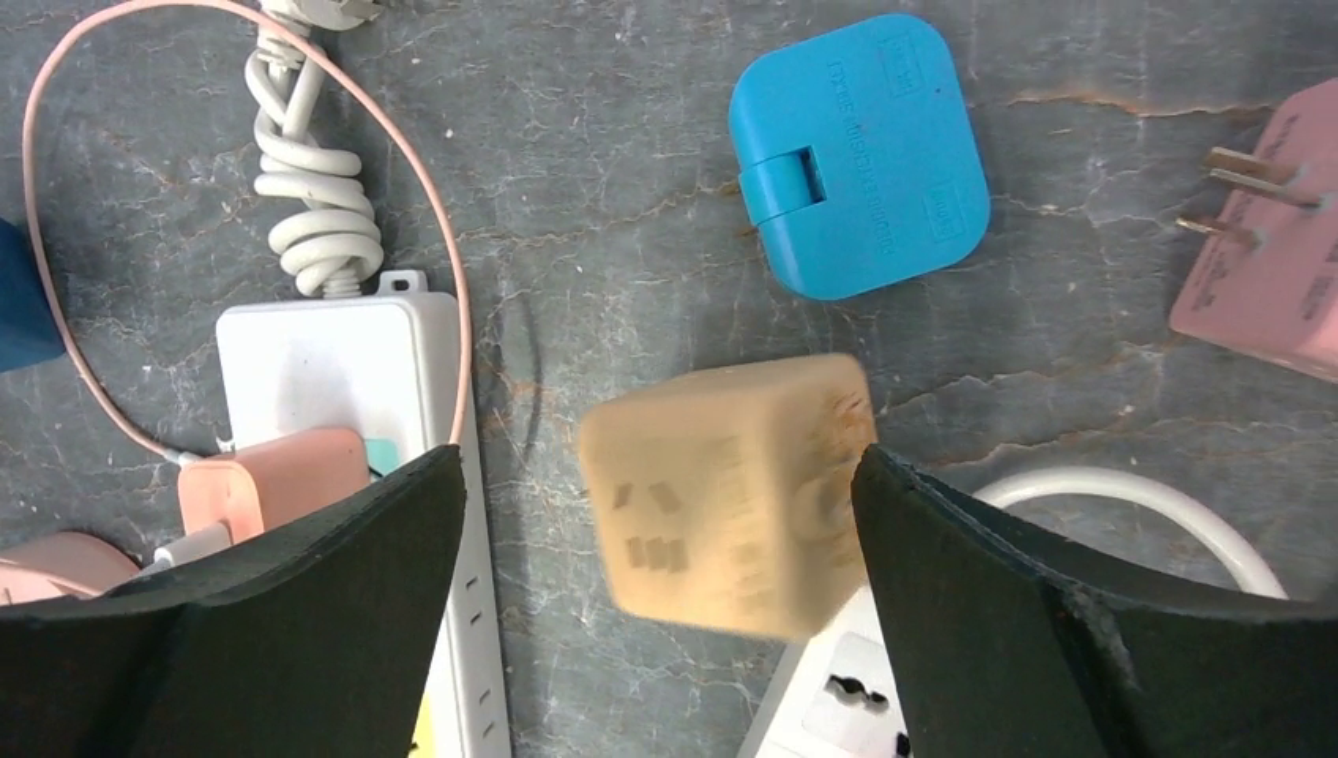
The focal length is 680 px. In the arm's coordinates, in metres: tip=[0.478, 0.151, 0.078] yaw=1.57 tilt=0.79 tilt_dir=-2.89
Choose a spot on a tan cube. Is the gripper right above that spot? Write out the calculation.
Tan cube: pixel (721, 450)
Going straight down, the gripper lands at: (659, 457)
Offset right in the picture ≈ 0.014 m
Offset up in the picture ≈ 0.003 m
Picture right, in the arm's axes = (cos(yaw), sin(yaw)) = (cos(1.57), sin(1.57)) = (0.001, 1.000)
Picture up, in the arm's axes = (-sin(yaw), cos(yaw)) = (-1.000, 0.001)
Move = offset right * picture right + offset up * picture up = 0.014 * (0.001, 1.000) + 0.003 * (-1.000, 0.001) = (-0.003, 0.014) m
Goal = tip + move = (0.478, 0.151) + (-0.003, 0.014) = (0.475, 0.165) m
Length of the move = sqrt((-0.003)^2 + 0.014^2) = 0.014 m
Lined up (within 0.02 m)? 0.014 < 0.02, so yes
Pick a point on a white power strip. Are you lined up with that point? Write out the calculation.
White power strip: pixel (332, 362)
Going straight down, the gripper lands at: (659, 457)
Offset right in the picture ≈ -0.116 m
Offset up in the picture ≈ 0.014 m
Picture right, in the arm's axes = (cos(yaw), sin(yaw)) = (cos(1.57), sin(1.57)) = (0.001, 1.000)
Picture up, in the arm's axes = (-sin(yaw), cos(yaw)) = (-1.000, 0.001)
Move = offset right * picture right + offset up * picture up = -0.116 * (0.001, 1.000) + 0.014 * (-1.000, 0.001) = (-0.014, -0.116) m
Goal = tip + move = (0.478, 0.151) + (-0.014, -0.116) = (0.464, 0.035) m
Length of the move = sqrt((-0.014)^2 + (-0.116)^2) = 0.117 m
Lined up (within 0.02 m)? 0.117 >= 0.02, so no
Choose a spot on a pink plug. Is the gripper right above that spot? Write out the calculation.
Pink plug: pixel (1256, 296)
Going straight down, the gripper lands at: (659, 457)
Offset right in the picture ≈ 0.123 m
Offset up in the picture ≈ 0.036 m
Picture right, in the arm's axes = (cos(yaw), sin(yaw)) = (cos(1.57), sin(1.57)) = (0.001, 1.000)
Picture up, in the arm's axes = (-sin(yaw), cos(yaw)) = (-1.000, 0.001)
Move = offset right * picture right + offset up * picture up = 0.123 * (0.001, 1.000) + 0.036 * (-1.000, 0.001) = (-0.036, 0.123) m
Goal = tip + move = (0.478, 0.151) + (-0.036, 0.123) = (0.442, 0.274) m
Length of the move = sqrt((-0.036)^2 + 0.123^2) = 0.128 m
Lined up (within 0.02 m)? 0.128 >= 0.02, so no
